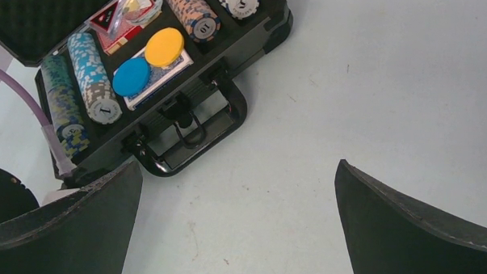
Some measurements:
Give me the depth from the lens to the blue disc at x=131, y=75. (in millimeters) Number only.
405
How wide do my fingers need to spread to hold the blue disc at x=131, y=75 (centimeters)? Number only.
5.0
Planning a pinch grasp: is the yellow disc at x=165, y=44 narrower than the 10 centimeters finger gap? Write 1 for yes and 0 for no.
1
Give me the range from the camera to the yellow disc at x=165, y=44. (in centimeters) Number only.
40.1
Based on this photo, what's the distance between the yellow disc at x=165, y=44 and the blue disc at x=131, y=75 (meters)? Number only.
0.053
